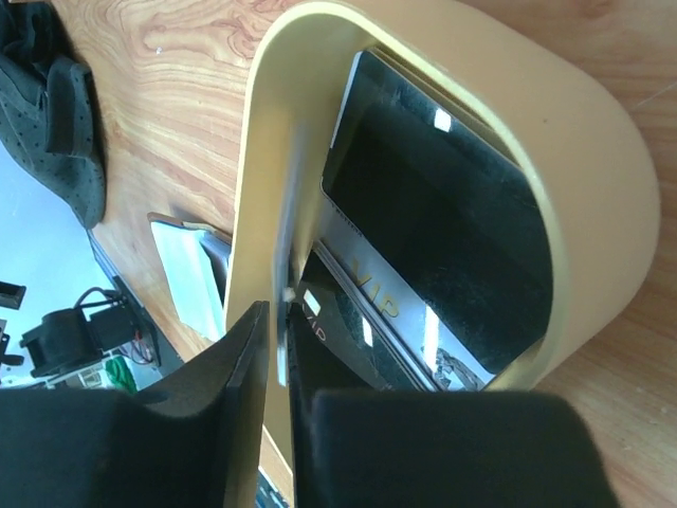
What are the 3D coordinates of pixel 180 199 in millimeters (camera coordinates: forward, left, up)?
(342, 123, 42)

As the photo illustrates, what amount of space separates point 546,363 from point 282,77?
0.320 feet

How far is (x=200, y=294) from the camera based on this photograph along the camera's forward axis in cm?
33.6

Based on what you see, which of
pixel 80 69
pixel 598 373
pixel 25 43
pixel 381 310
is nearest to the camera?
pixel 598 373

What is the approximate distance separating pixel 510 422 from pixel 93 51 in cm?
49.0

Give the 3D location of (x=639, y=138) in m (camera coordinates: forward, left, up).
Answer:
(0.095, -0.059, 0.023)

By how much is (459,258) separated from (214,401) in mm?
80

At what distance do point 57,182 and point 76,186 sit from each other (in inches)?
1.54

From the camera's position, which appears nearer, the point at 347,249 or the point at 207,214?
the point at 347,249

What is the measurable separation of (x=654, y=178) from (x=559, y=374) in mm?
60

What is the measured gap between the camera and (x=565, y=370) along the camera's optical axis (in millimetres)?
130

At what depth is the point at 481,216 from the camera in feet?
0.39

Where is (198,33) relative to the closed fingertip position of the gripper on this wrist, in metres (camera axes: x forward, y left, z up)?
(0.083, 0.053, 0.134)

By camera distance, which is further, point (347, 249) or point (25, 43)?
point (25, 43)

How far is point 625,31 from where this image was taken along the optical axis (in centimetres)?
9.3

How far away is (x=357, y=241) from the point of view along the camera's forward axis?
164mm

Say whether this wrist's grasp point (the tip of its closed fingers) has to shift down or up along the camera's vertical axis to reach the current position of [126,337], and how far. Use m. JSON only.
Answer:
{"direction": "down", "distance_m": 0.106}

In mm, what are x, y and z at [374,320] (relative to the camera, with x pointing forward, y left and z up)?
(169, -13, -24)

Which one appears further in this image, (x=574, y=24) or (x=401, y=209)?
(x=401, y=209)

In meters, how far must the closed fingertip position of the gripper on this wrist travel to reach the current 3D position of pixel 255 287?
0.04

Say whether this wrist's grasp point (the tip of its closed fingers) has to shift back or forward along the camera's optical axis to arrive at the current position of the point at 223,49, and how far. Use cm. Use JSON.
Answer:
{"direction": "forward", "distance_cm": 6.7}

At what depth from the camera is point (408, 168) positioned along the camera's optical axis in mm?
132

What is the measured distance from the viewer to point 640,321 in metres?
0.11

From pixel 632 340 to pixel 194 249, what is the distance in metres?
0.27

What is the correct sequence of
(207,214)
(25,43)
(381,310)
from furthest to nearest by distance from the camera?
(25,43)
(207,214)
(381,310)

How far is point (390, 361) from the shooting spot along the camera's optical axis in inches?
6.62

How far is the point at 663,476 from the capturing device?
0.386 feet
